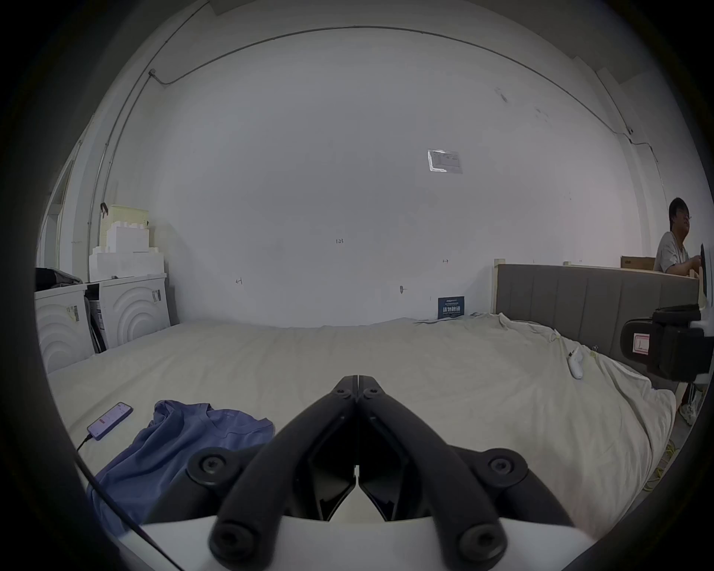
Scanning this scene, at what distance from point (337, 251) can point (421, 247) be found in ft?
1.55

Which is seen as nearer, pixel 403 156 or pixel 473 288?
pixel 403 156

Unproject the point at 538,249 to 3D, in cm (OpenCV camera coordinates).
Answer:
(130.5, -26.4, 114.3)

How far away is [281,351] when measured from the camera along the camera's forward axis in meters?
0.75

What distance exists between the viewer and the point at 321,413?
7.5 cm

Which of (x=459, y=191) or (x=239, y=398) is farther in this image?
(x=459, y=191)

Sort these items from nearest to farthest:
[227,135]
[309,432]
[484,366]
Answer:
[309,432], [484,366], [227,135]

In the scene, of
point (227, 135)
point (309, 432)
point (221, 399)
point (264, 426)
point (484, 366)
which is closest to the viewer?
point (309, 432)

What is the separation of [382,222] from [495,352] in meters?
0.86

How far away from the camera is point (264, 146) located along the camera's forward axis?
3.537ft

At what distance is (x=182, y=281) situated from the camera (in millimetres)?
1175

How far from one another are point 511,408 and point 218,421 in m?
0.64

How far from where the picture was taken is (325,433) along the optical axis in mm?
65

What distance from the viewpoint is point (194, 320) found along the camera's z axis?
1.14 m

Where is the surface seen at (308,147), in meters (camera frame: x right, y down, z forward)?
(-0.297, -0.848, 1.084)

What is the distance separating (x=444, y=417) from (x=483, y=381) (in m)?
0.18

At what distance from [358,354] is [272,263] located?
76.2 centimetres

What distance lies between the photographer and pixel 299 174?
1106mm

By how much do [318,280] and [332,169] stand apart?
0.66 m

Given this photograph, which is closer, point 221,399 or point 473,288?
point 221,399

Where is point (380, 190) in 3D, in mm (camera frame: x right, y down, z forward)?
(131, -550, 1119)

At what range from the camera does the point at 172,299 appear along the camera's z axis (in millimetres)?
1165

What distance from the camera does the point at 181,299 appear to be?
1.19m
